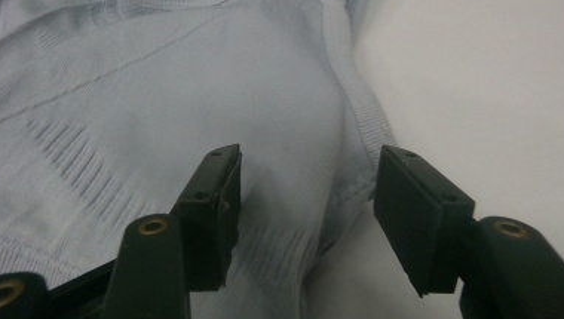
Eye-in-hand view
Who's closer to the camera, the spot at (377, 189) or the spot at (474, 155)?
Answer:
The spot at (377, 189) is nearer the lens.
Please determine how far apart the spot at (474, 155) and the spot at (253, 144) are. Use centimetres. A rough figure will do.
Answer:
Estimated: 11 centimeters.
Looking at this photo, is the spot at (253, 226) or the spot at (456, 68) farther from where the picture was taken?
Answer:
The spot at (456, 68) is further away.
